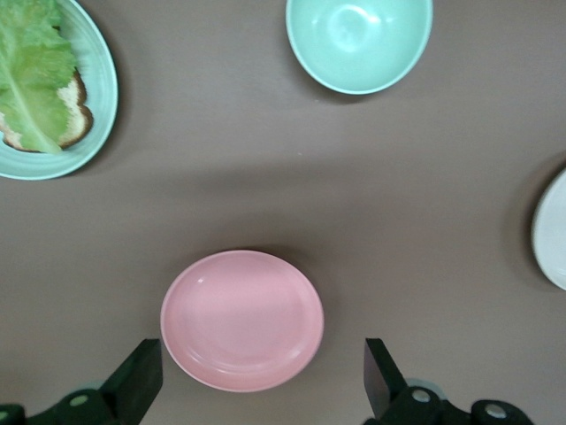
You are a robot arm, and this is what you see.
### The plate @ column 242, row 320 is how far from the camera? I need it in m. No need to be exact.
0.45 m

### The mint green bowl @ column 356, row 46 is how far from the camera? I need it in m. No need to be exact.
0.36 m

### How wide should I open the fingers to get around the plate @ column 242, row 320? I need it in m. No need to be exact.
0.20 m

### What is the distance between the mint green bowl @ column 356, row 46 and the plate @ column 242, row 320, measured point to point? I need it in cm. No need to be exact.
35 cm

